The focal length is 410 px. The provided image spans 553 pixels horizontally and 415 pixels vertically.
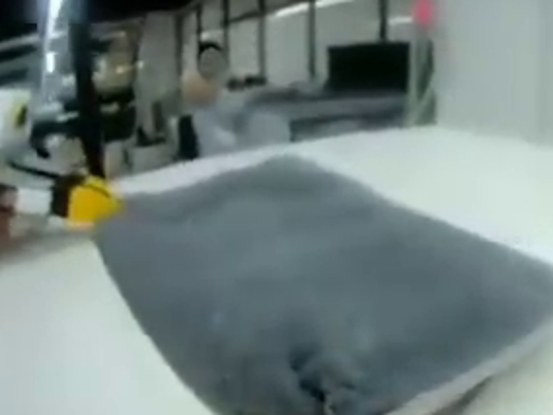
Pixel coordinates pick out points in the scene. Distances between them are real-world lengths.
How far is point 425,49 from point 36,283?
2.576 m

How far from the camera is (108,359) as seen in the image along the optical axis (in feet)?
0.631

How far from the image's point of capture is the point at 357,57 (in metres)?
3.546

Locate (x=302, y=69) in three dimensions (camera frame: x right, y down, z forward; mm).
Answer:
(261, -1601, 4581)

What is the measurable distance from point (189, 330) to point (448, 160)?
507mm

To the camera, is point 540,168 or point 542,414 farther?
point 540,168

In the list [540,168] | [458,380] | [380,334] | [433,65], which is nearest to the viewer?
[458,380]

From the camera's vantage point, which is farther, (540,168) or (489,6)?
(489,6)

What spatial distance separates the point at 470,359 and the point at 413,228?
0.386 feet

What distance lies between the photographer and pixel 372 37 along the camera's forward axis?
3679mm

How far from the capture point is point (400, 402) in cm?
11.2

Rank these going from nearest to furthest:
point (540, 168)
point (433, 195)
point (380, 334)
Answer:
point (380, 334) < point (433, 195) < point (540, 168)

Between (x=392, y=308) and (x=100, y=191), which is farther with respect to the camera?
(x=100, y=191)

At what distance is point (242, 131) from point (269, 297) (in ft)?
7.543

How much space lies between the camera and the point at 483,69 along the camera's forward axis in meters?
2.222

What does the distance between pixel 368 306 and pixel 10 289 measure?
28.7cm

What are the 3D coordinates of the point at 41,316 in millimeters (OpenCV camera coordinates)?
(-161, 66, 239)

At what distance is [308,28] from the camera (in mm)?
4349

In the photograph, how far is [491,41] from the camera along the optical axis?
2131 mm

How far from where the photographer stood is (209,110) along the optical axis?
262.2cm

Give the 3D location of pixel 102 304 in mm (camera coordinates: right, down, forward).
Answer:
(-115, 59, 247)

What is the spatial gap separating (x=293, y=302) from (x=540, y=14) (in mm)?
2528

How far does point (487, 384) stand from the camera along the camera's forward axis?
0.145 meters
